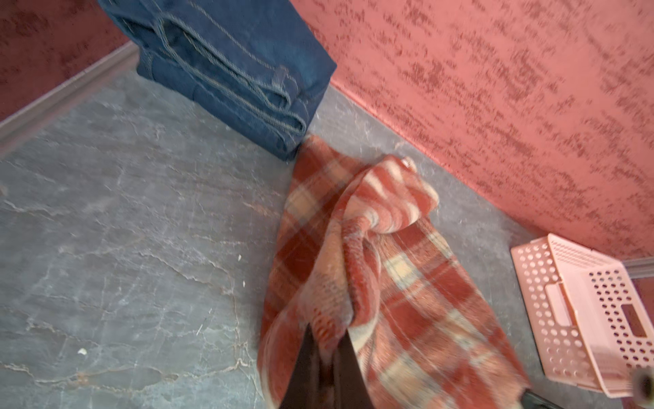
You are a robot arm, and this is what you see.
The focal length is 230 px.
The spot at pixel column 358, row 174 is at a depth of thirty-three centimetres.
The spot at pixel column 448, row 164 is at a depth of fifty-six centimetres.
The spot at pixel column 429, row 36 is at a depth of thirty-eight centimetres.
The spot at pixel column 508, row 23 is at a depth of thirty-four centimetres.
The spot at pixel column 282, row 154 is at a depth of thirty-four centimetres.
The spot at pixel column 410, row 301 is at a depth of thirty-one centimetres.
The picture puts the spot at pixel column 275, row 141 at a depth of twenty-nine centimetres.
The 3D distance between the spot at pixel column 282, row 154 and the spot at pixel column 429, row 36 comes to thirty-one centimetres.
